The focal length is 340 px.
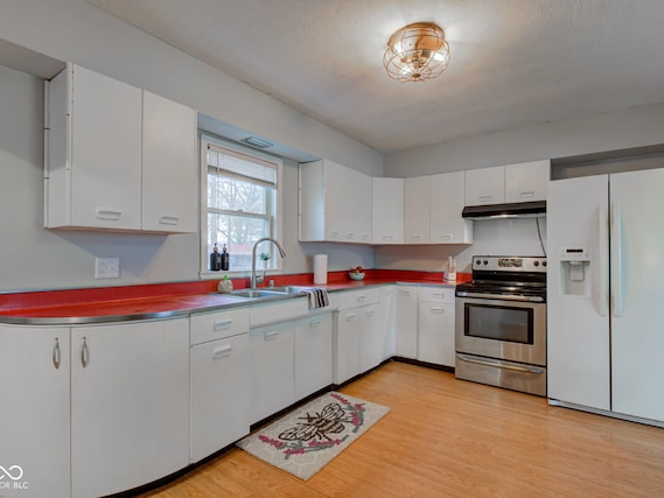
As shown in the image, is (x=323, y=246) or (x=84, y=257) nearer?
(x=84, y=257)

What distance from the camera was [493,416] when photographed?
253cm

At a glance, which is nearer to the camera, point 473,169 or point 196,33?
point 196,33

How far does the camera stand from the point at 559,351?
2726 millimetres

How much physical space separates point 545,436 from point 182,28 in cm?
347

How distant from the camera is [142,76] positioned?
2.08m

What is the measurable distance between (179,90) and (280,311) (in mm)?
1613

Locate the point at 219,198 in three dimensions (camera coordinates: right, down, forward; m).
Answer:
(-0.91, -0.41, 2.81)

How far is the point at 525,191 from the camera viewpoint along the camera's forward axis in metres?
3.29

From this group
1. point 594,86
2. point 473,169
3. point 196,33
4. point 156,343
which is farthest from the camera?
point 473,169

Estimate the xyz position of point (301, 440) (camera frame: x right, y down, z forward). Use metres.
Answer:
(-0.19, 1.24, 2.20)

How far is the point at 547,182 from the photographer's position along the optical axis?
9.72 feet

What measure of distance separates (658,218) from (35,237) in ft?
13.0

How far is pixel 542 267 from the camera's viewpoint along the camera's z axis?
3.20 meters

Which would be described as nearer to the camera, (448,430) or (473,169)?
(448,430)

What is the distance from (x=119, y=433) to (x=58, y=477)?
27cm

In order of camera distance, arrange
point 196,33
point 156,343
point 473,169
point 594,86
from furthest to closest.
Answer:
point 473,169
point 594,86
point 196,33
point 156,343

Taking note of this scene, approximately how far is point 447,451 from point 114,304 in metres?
2.17

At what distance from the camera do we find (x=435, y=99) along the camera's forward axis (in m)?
2.83

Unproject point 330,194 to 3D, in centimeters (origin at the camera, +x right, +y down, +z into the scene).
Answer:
(0, -55, 342)

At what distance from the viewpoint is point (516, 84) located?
8.36 ft

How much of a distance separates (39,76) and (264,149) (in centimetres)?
154

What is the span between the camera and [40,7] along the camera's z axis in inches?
67.0
